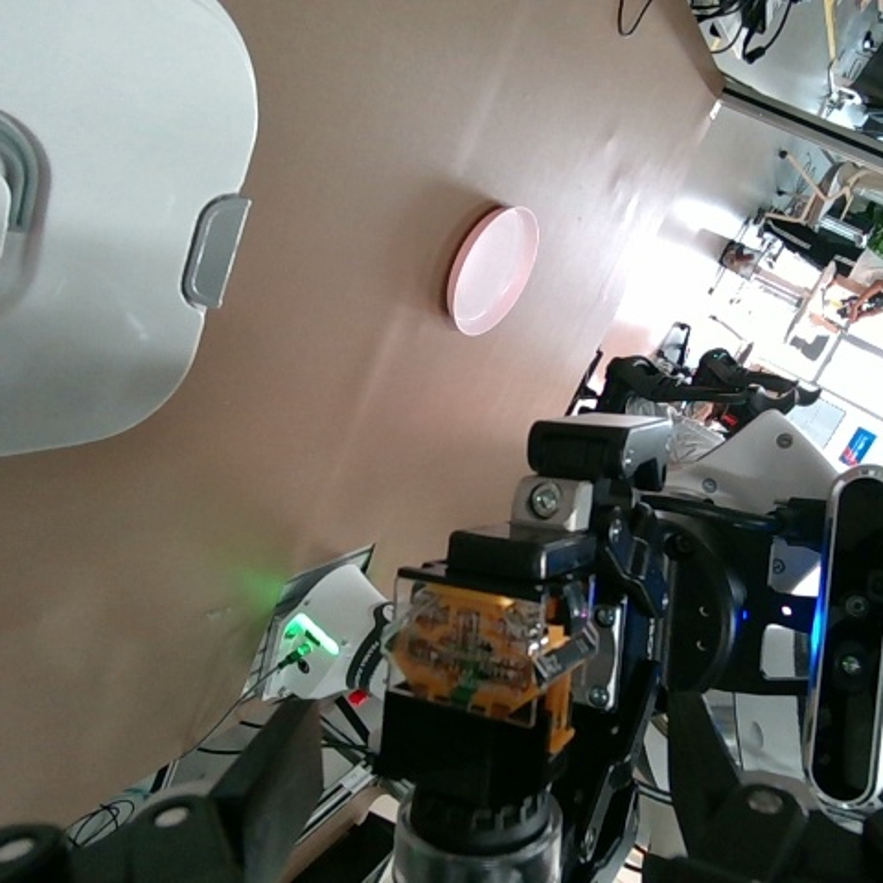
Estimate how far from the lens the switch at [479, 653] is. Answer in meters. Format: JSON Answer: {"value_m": 0.174}
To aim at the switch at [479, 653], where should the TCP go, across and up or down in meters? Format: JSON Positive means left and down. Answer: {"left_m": 0.005, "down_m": -0.011}
